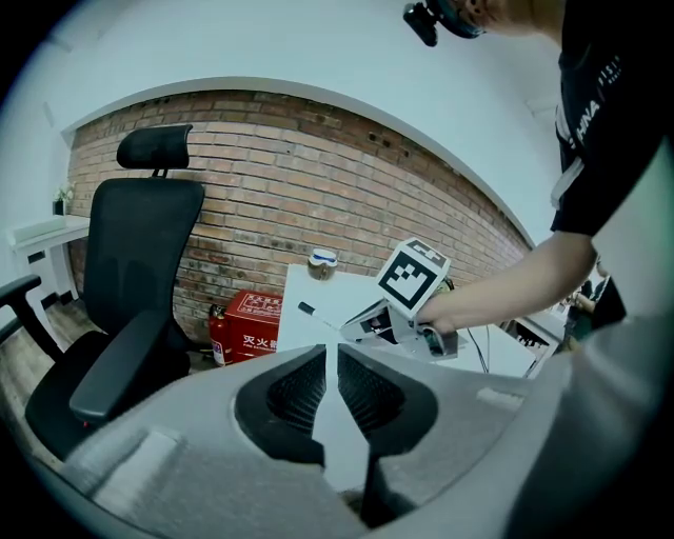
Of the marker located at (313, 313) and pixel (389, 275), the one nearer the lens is pixel (389, 275).
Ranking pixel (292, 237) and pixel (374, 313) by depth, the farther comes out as pixel (292, 237).
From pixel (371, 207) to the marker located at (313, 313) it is 59 cm.
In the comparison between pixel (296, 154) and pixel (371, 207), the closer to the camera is pixel (296, 154).
